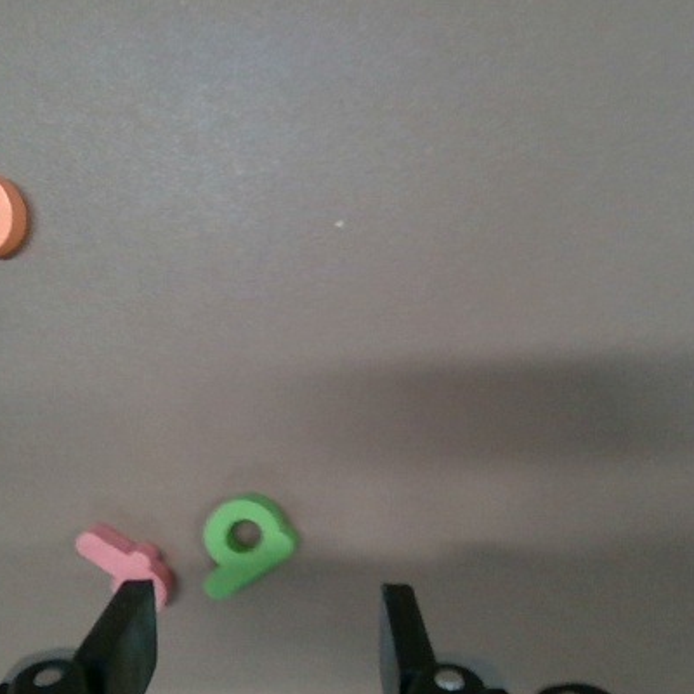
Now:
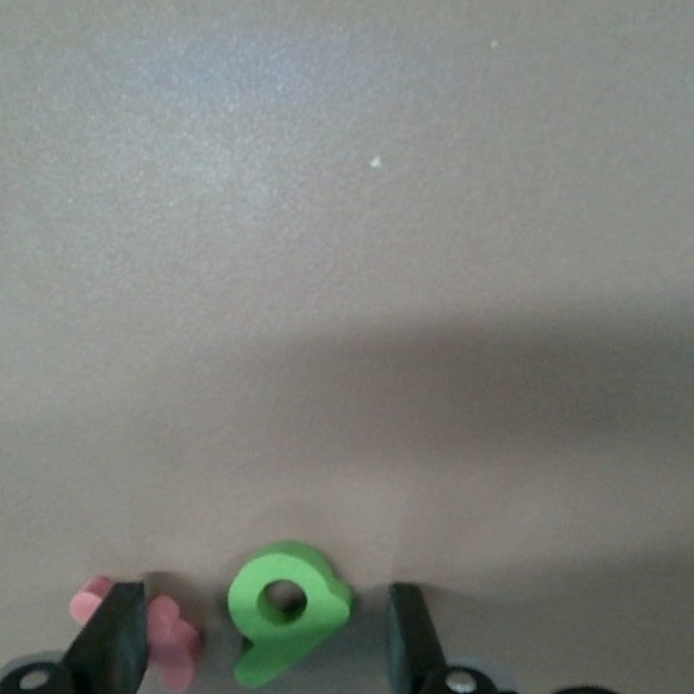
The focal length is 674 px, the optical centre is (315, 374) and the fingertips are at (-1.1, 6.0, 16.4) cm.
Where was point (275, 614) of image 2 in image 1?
[237, 545]
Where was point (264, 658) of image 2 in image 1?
[227, 576]
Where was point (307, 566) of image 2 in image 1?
[265, 511]
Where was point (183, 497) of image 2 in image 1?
[176, 454]
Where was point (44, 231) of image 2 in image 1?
[90, 247]
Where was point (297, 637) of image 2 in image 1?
[253, 563]
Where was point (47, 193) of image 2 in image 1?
[95, 219]
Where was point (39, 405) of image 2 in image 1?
[72, 376]
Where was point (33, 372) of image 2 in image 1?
[71, 351]
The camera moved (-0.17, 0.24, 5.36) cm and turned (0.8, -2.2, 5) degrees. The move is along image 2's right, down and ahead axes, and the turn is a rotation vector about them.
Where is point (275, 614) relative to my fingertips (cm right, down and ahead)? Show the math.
Same point in image 1: (237, 545)
Lens distortion: small
Corrected for the turn = (237, 545) rotated by (-0.8, 2.2, -5) degrees = (278, 559)
Shift in y = 559 - 614 = -55 px
Pixels from centre = 559 - 374 = 185 px
Depth = (focal length * move down - pixels from centre * move ahead) / shift = (674 * 0.24 - 185 * 5.36) / (-55) = (161.76 - 991.6) / (-55) = -829.84 / (-55) = 15.1 cm
Right of the camera = (x - centre x) * depth / focal length = (275 - 315) * 15.1 / 674 = -0.9 cm
Down from the camera = (y - centre y) * depth / focal length = (614 - 374) * 15.1 / 674 = 5.4 cm
From the fingertips = (right, down, depth) - fingertips = (-0.9, 5.4, 15.1) - (-1.1, 6.0, 16.4) = (0.2, -0.6, -1.3) cm
Between the fingers? yes
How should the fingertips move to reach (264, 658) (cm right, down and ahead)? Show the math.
Same point in image 1: (227, 576)
Lens distortion: small
Corrected for the turn = (227, 576) rotated by (-0.8, 2.2, -5) degrees = (271, 591)
Shift in y = 591 - 658 = -67 px
Pixels from centre = 591 - 374 = 217 px
Depth = (focal length * move down - pixels from centre * move ahead) / shift = (674 * 0.24 - 217 * 5.36) / (-67) = (161.76 - 1163.12) / (-67) = -1001.36 / (-67) = 14.9 cm
Right of the camera = (x - centre x) * depth / focal length = (264 - 315) * 14.9 / 674 = -1.1 cm
Down from the camera = (y - centre y) * depth / focal length = (658 - 374) * 14.9 / 674 = 6.3 cm
From the fingertips = (right, down, depth) - fingertips = (-1.1, 6.3, 14.9) - (-1.1, 6.0, 16.4) = (0.0, 0.3, -1.5) cm
Between the fingers? yes
